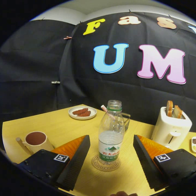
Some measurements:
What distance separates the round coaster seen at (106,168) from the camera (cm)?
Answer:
Estimated at 18.5 centimetres.
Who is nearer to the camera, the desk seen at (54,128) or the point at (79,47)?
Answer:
The closer one is the desk seen at (54,128).
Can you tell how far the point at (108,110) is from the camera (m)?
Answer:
The point at (108,110) sits about 0.174 metres away.
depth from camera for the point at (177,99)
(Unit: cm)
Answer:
The point at (177,99) sits about 39.7 centimetres away.
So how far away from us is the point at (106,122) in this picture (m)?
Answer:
About 0.171 metres.
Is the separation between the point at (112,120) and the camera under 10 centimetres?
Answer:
no
